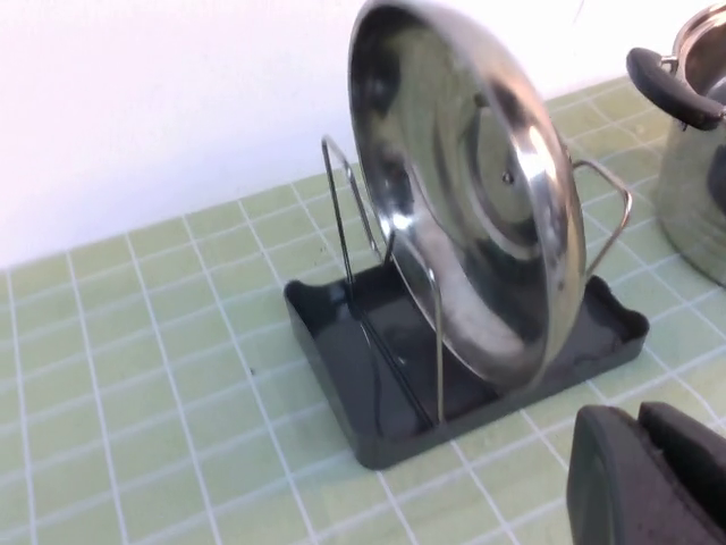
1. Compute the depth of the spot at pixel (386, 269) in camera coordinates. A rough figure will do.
52 centimetres
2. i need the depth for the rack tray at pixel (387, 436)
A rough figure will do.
43 centimetres
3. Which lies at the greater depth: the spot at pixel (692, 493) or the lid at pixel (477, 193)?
the lid at pixel (477, 193)
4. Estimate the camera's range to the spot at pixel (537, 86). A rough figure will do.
68 centimetres
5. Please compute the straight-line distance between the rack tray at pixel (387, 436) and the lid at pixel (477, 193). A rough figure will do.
16 centimetres
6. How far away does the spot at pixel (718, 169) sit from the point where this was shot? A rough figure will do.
44 centimetres
